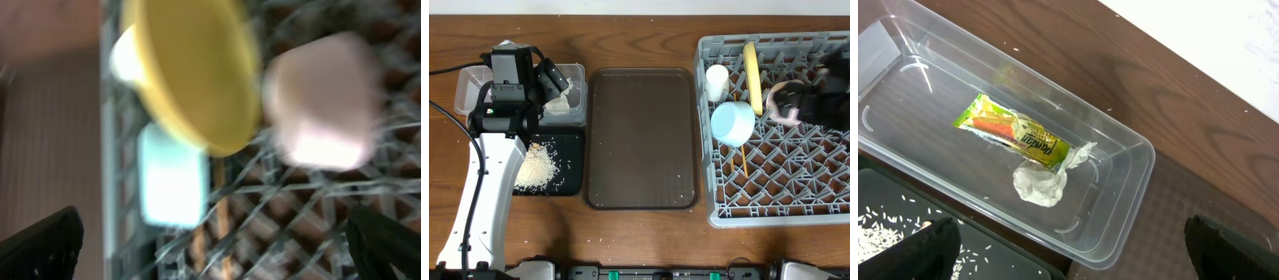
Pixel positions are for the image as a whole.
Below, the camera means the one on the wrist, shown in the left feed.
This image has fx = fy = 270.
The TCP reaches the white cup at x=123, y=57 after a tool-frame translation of 0.09 m left, 0.02 m up and 0.21 m forward.
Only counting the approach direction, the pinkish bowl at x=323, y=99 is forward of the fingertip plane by 0.11 m.
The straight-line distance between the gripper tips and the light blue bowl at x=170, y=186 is 0.14 m.
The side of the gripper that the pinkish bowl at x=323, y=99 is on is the right.
